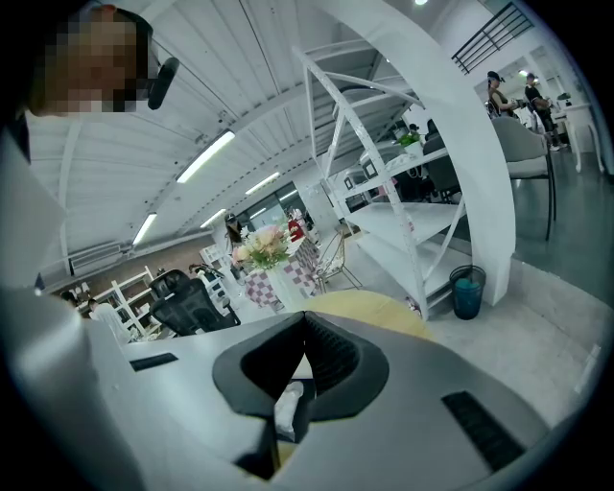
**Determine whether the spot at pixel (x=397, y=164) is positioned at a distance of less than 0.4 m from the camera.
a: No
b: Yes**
a

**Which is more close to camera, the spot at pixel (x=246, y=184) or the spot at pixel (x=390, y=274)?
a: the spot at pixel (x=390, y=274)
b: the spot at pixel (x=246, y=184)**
a

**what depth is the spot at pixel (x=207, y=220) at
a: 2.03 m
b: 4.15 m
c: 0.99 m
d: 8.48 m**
b

